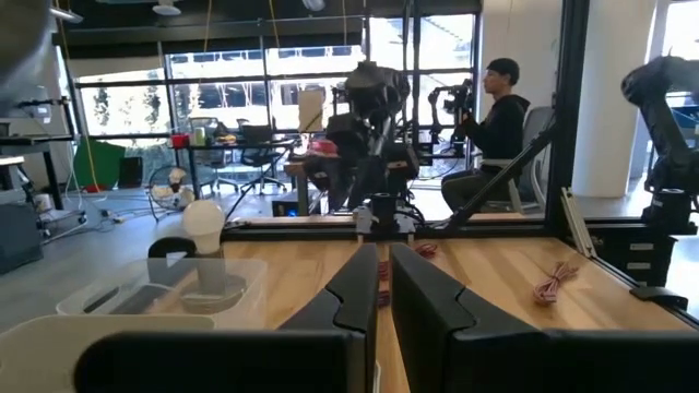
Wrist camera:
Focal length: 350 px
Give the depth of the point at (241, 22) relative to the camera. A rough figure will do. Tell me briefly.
It's roughly 14 feet from the lens.
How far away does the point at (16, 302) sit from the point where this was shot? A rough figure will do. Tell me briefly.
8 feet from the camera.
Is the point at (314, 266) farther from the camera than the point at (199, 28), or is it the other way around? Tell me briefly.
The point at (199, 28), I'd say.
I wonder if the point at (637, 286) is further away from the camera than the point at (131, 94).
Nope
